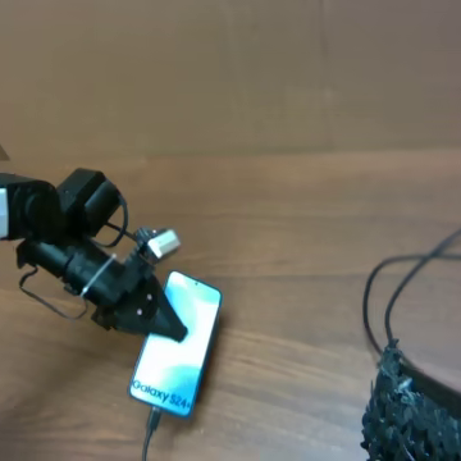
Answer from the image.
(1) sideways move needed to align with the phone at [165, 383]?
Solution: 1.1 cm to the left
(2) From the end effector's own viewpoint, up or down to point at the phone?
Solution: Down
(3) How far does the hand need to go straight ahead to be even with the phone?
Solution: 27.1 cm
